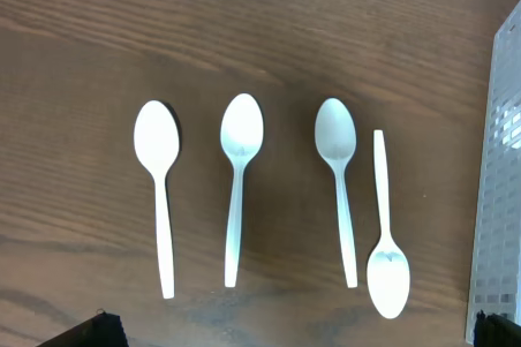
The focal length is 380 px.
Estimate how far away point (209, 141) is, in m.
0.336
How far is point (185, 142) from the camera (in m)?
0.333
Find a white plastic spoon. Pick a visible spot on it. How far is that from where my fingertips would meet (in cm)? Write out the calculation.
Where the fingertips would meet: pixel (291, 334), depth ≈ 9.5 cm
White plastic spoon: pixel (156, 127), depth ≈ 32.5 cm
Forward = object depth - fingertip depth = 32.5 - 9.5 = 23.0 cm
Right of the fingertips ≈ -12.1 cm
Down from the fingertips ≈ -9.9 cm
Distance = √(forward² + right² + down²) = √(23.0² + (-12.1)² + (-9.9)²) = 27.8 cm
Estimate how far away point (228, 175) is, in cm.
33.0
